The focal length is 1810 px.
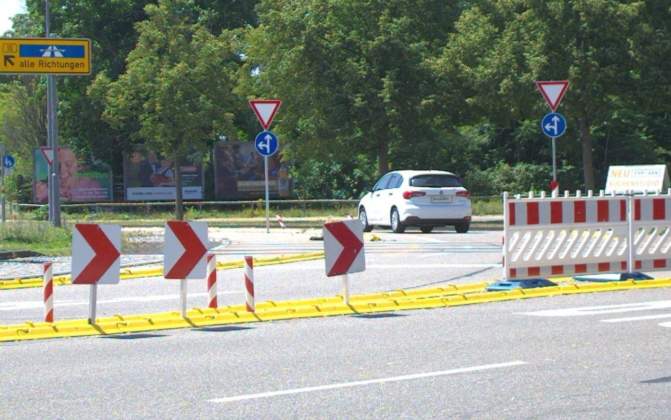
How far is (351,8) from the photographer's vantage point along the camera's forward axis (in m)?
62.1

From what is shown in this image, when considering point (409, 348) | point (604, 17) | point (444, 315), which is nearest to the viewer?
point (409, 348)

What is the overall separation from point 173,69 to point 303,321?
51958 millimetres

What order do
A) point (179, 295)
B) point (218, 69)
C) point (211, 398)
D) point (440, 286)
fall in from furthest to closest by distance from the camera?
point (218, 69), point (440, 286), point (179, 295), point (211, 398)

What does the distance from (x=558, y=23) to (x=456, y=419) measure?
157 ft

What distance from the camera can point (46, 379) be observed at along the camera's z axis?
12022mm

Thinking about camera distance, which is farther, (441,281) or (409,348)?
(441,281)

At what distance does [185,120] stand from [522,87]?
1800cm

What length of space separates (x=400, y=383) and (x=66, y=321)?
169 inches

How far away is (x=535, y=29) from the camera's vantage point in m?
57.0

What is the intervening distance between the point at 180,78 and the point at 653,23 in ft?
58.8

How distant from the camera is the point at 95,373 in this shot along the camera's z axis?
12399 millimetres

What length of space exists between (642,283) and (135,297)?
5740 mm

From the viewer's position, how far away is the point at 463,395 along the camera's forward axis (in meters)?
11.3

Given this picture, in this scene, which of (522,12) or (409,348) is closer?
(409,348)

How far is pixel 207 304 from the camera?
1815cm

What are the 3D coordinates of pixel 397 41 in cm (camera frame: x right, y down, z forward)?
(205, -550, 5982)

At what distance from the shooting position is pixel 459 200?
135ft

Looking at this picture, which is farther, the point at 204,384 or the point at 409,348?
the point at 409,348

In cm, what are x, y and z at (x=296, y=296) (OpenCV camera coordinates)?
(-41, 91, 1933)

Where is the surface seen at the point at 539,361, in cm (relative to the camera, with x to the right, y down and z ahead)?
(148, 109, 1326)

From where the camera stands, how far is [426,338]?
15.0 m

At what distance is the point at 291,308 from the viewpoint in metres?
17.0
